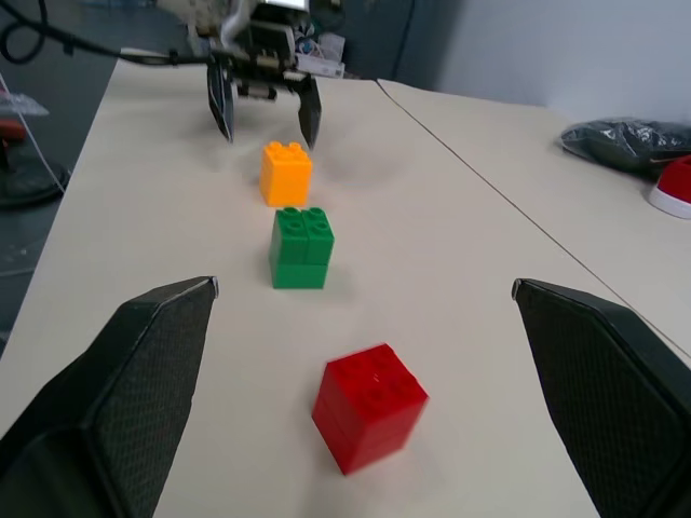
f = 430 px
**Question:** how far is pixel 568,297 from pixel 344,215 in real life
Use cm. Format: JSON
**Answer:** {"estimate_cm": 26.4}

**Question:** Which has more distance from the camera: pixel 344,215 or pixel 360,359? Format: JSON
**Answer:** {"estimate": "pixel 344,215"}

**Question:** Has pixel 568,297 got more than 6 cm of space between it and the camera? Format: JSON
**Answer:** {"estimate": true}

